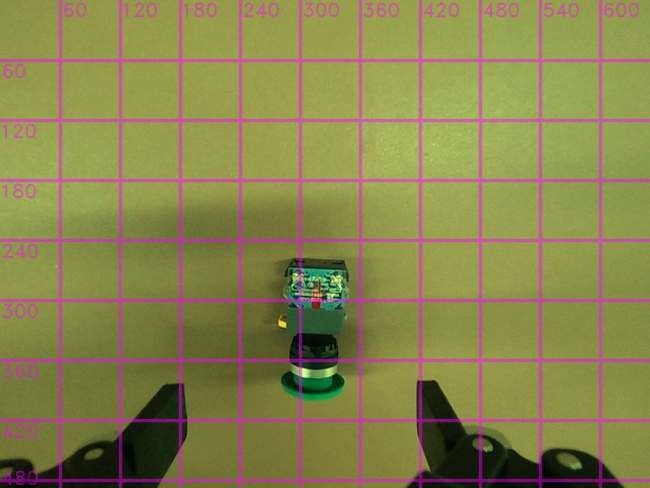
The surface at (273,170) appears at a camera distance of 23 cm.
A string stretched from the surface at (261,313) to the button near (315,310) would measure 5 cm.
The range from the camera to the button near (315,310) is 21 cm.
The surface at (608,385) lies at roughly 25 cm from the camera.
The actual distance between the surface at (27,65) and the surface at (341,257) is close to 21 cm.
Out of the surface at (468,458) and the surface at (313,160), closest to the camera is the surface at (468,458).
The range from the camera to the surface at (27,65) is 22 cm.
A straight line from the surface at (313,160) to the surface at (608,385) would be 24 cm long.
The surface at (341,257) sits 24 cm from the camera.
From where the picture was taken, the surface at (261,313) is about 25 cm away.
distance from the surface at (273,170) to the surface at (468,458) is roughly 18 cm
